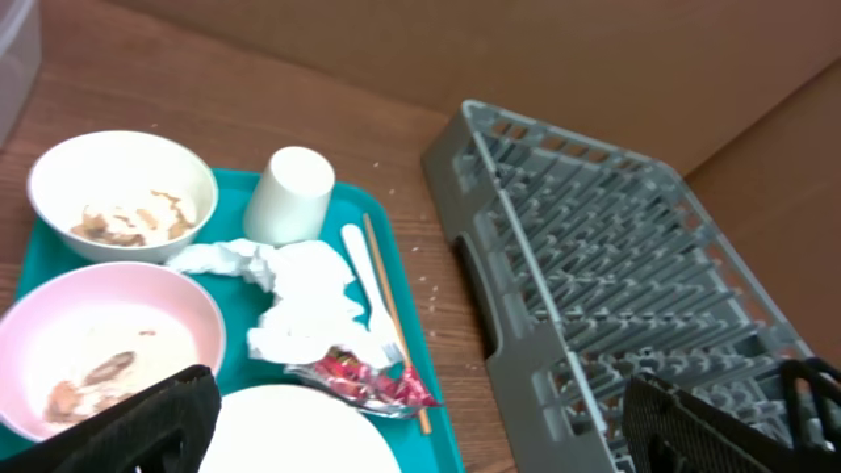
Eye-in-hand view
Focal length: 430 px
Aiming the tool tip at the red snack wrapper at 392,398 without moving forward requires two centimetres left and nineteen centimetres down.
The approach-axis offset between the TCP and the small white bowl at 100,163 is twenty-seven centimetres.
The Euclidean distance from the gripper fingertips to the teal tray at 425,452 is thirty-one centimetres.
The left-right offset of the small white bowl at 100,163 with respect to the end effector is twenty-six centimetres left.
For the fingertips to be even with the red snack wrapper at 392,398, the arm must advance eighteen centimetres.
